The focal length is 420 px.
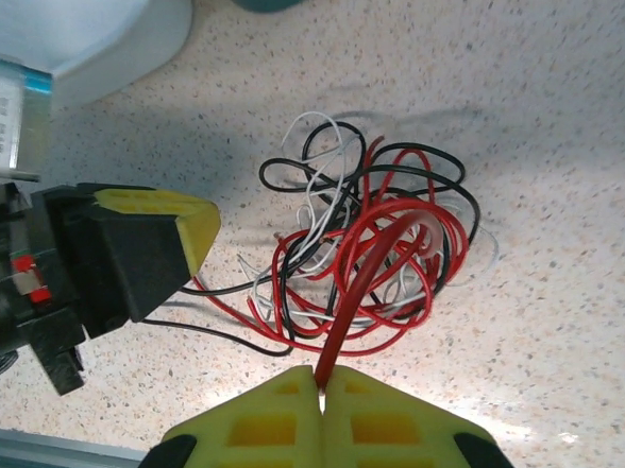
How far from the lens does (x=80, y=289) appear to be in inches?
7.38

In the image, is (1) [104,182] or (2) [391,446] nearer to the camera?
(2) [391,446]

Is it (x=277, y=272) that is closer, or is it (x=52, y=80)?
(x=52, y=80)

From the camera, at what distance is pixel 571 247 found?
0.799 ft

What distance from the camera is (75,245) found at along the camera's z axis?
180 mm

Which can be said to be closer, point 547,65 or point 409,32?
point 547,65

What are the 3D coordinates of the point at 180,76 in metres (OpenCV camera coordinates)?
(-0.099, -0.117, 0.311)

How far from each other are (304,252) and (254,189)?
0.06 meters

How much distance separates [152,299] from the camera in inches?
8.11

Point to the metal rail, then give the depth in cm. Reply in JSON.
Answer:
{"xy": [39, 449], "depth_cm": 34.0}

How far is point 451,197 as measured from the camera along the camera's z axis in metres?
0.26

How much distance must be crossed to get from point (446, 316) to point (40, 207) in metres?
0.23

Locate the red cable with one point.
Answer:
[364, 274]

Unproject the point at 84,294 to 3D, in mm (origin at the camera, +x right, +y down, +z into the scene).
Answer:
(-104, 28, 189)

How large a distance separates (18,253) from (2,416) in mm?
289

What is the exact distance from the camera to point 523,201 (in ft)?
0.82

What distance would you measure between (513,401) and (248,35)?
0.988 feet

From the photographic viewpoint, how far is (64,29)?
1.096 ft

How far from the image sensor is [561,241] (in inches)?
9.64
